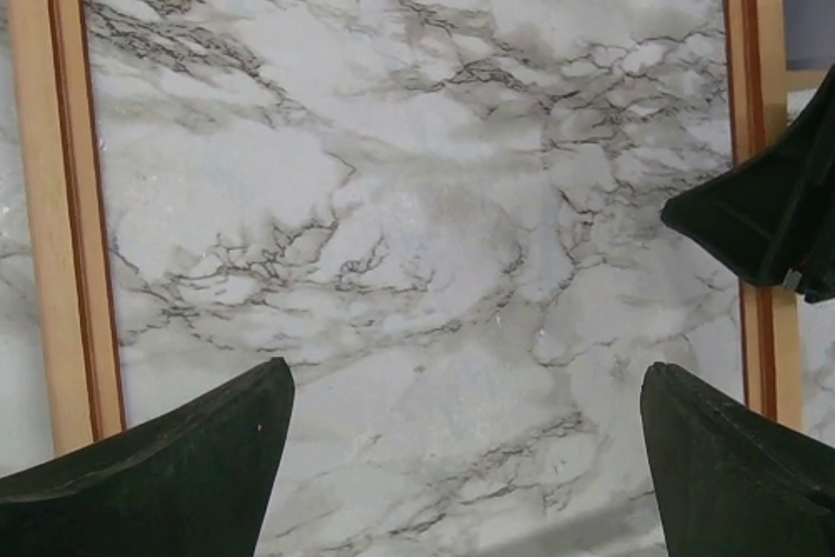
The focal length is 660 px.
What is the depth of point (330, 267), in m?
0.316
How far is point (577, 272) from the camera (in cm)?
37.8
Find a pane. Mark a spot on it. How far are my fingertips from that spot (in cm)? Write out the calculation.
Where the fingertips would meet: pixel (469, 380), depth ≈ 14.9 cm
Pane: pixel (405, 122), depth ≈ 33.1 cm
Forward = object depth - fingertip depth = 33.1 - 14.9 = 18.2 cm
Right of the fingertips ≈ -4.0 cm
Down from the fingertips ≈ -10.8 cm
Total distance = √(forward² + right² + down²) = √(18.2² + (-4.0)² + (-10.8)²) = 21.5 cm
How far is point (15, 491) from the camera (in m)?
0.078
